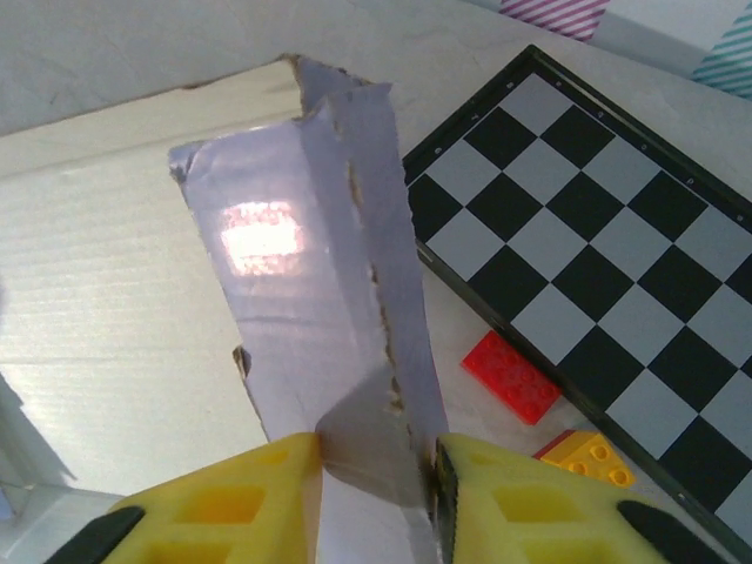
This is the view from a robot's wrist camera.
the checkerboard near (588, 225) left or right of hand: right
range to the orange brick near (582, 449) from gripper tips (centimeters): 22.2
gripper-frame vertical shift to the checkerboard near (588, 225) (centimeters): 3.2 down
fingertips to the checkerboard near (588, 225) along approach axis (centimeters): 23.9
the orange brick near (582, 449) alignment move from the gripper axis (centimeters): 12.2 right; 13.3 down
